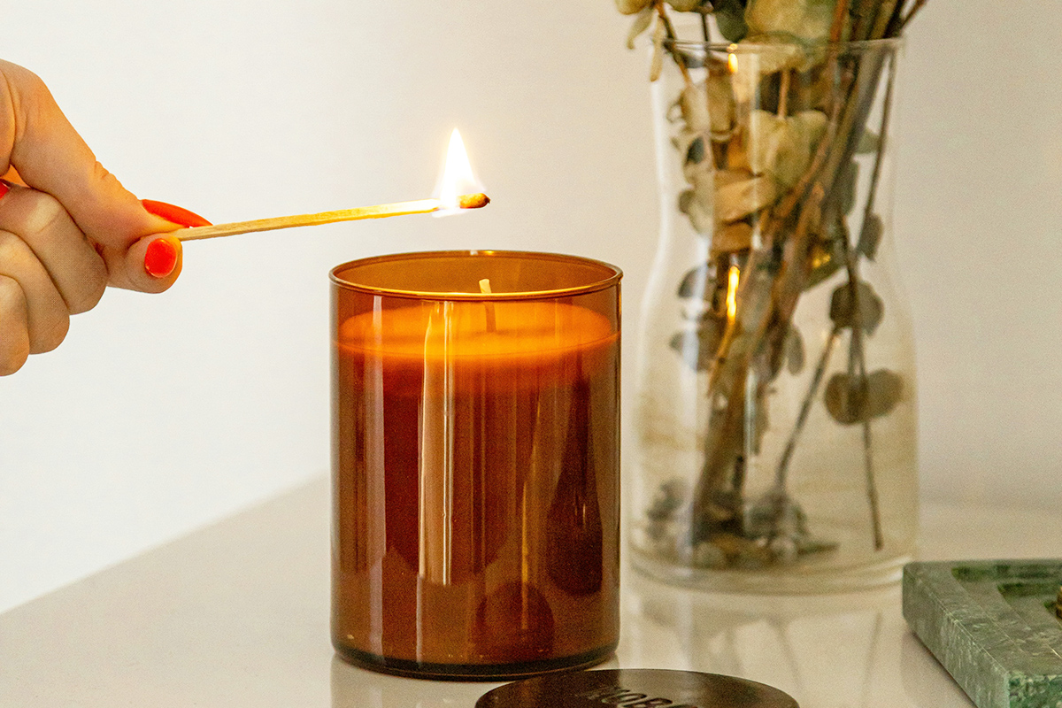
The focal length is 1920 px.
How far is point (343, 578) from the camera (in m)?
0.54
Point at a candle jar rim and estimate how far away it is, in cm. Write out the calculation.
Pixel: (553, 292)
Edge pixels: (330, 275), (621, 275)
Size in pixels = 621 − 330 = 291 px
Actual size ≈ 8.2 cm
Distance = focal length × actual size ÷ size in pixels = 1920 × 8.2 ÷ 291 = 54.1 cm
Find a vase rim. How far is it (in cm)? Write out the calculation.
Pixel: (785, 43)
Edge pixels: (664, 43), (902, 43)
Size in pixels = 902 − 664 = 238 px
Actual size ≈ 7.3 cm
Distance = focal length × actual size ÷ size in pixels = 1920 × 7.3 ÷ 238 = 58.9 cm
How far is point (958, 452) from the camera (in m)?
0.76
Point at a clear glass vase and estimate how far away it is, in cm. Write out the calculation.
Pixel: (776, 328)
Edge pixels: (772, 591), (776, 43)
Size in pixels = √((776 − 772)² + (591 − 43)²) = 548 px
Actual size ≈ 17.5 cm
Distance = focal length × actual size ÷ size in pixels = 1920 × 17.5 ÷ 548 = 61.3 cm
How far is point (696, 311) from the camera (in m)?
0.61
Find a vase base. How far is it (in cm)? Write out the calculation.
Pixel: (774, 576)
Edge pixels: (632, 565), (899, 576)
Size in pixels = √((899 − 632)² + (576 − 565)²) = 267 px
Actual size ≈ 8.6 cm
Distance = focal length × actual size ÷ size in pixels = 1920 × 8.6 ÷ 267 = 61.8 cm
